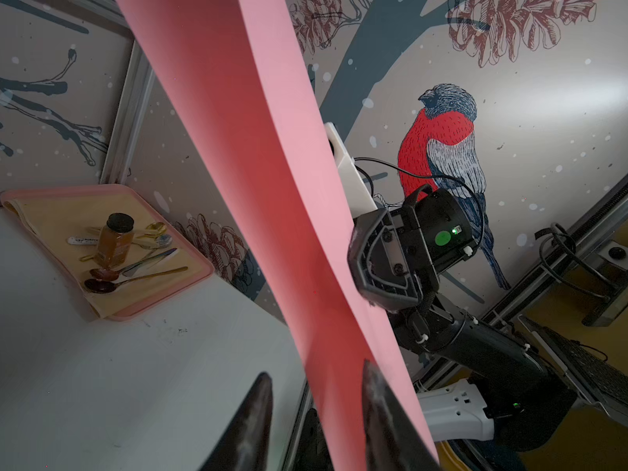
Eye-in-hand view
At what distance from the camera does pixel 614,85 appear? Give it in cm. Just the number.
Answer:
46.7
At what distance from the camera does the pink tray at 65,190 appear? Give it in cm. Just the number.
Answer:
63.4
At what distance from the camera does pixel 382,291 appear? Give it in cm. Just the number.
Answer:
14.4
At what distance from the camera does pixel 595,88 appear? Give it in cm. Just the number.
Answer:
47.4
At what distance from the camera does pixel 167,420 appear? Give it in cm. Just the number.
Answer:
42.2
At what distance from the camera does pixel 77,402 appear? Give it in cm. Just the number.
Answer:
38.2
